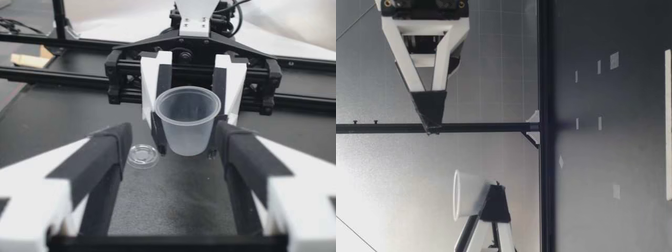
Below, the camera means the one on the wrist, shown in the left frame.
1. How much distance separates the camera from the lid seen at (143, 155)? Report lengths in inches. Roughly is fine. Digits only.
19
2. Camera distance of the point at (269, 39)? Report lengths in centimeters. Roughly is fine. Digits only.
96
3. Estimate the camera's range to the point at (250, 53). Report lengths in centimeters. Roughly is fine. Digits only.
27
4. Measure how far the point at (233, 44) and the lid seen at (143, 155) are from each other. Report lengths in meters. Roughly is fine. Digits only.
0.26
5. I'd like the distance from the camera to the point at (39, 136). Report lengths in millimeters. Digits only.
512
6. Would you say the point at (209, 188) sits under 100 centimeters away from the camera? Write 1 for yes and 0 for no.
1
